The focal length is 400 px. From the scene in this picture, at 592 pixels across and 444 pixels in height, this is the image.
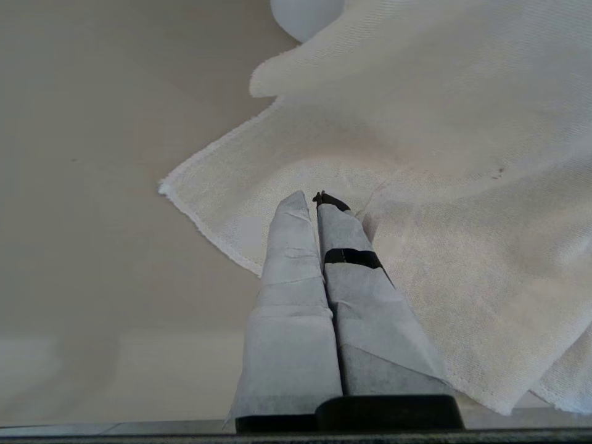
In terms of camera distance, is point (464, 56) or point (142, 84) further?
point (142, 84)

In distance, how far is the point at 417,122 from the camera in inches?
6.84

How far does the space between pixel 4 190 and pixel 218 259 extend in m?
0.122

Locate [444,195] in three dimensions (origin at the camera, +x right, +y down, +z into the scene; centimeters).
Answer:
(6.9, -1.2, 18.6)

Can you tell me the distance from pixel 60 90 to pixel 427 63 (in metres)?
0.197

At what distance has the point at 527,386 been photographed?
0.161 meters

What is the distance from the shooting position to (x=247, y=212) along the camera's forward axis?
0.643 ft

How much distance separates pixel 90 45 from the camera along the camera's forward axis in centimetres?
22.9

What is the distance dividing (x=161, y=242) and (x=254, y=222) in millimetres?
48

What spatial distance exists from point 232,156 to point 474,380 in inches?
6.07

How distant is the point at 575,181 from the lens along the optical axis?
169 mm

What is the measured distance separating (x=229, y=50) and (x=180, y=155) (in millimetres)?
70

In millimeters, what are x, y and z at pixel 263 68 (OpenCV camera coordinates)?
(-14, -66, 171)

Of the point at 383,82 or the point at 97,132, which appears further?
the point at 97,132

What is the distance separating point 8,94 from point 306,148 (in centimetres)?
17.4

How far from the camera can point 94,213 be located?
201 millimetres

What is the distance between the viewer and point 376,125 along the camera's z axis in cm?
18.7

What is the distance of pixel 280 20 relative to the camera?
23.0cm

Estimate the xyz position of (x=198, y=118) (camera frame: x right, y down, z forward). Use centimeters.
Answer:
(-5.4, -5.7, 21.7)

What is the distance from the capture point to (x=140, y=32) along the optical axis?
0.231m

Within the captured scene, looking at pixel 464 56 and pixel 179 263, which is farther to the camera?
pixel 179 263
